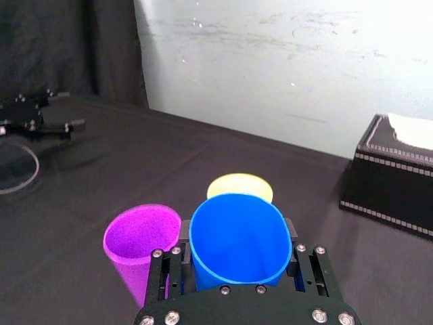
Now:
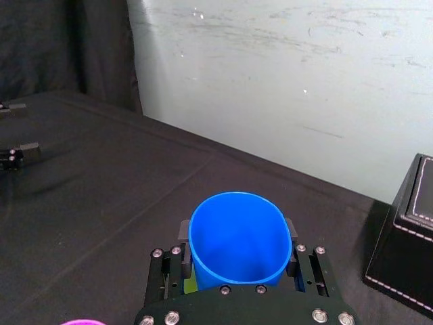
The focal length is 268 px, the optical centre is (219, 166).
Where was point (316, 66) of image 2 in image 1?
[301, 62]
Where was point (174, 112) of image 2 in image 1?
[177, 112]
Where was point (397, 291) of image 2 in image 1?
[363, 208]
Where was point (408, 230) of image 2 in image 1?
[363, 156]
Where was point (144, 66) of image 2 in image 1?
[148, 72]
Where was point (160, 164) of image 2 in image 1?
[174, 143]
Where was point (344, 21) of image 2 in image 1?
[321, 23]
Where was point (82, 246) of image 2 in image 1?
[121, 196]
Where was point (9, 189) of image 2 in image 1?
[53, 164]
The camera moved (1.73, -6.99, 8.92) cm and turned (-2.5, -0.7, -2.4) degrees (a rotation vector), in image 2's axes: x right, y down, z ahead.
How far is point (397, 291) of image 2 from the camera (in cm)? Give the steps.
In image 1: (363, 208)
Lens distortion: small
Without the rotation = (363, 208) rotated by (2.5, 0.7, 2.4) degrees = (365, 202)
Disparity in y = 202 - 291 = -89 px
Pixels from centre = 202 - 166 = 36 px
Depth = (focal length * move down - pixels from centre * move ahead) / disparity = (268 * (-6.99) - 36 * 8.92) / (-89) = (-1873.32 - 321.12) / (-89) = -2194.44 / (-89) = 24.7 cm
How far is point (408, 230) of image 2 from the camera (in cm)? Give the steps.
In image 1: (363, 156)
Lens distortion: small
Without the rotation = (363, 156) rotated by (2.5, 0.7, 2.4) degrees = (368, 150)
Disparity in y = 150 - 230 = -80 px
Pixels from centre = 150 - 166 = -16 px
Depth = (focal length * move down - pixels from centre * move ahead) / disparity = (268 * (-6.99) - (-16) * 8.92) / (-80) = (-1873.32 - (-142.72)) / (-80) = -1730.6 / (-80) = 21.6 cm
